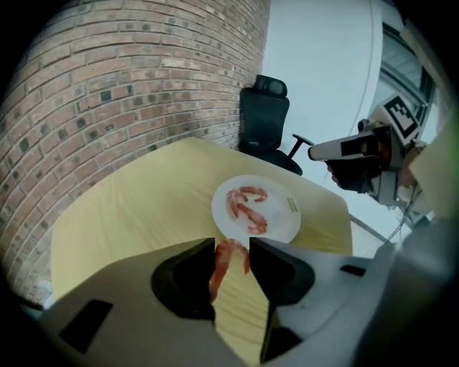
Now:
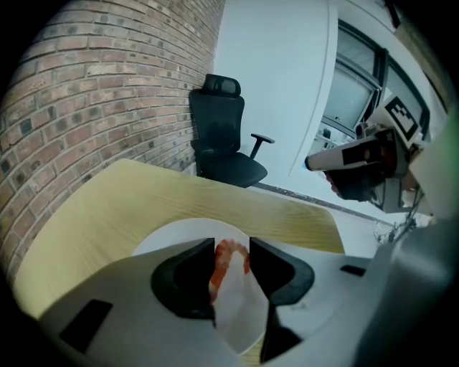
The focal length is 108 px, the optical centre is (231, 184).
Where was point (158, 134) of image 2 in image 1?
[213, 123]
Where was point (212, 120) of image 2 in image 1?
[259, 116]
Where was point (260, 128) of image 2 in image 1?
[302, 130]
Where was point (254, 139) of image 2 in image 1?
[295, 139]
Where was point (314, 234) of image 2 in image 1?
[329, 206]
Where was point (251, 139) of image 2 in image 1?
[292, 139]
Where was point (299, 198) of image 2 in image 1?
hidden
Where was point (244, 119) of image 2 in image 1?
[289, 120]
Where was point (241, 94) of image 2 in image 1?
[287, 96]
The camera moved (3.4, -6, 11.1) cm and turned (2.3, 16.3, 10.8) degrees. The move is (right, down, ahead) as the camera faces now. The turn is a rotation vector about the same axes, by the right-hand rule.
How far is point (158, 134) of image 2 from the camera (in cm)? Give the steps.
In image 1: (213, 123)
Lens distortion: too large to triangulate
Depth by eye: about 56.7 cm
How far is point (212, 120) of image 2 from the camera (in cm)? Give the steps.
In image 1: (259, 116)
Lens distortion: too large to triangulate
Depth by eye: about 82.2 cm
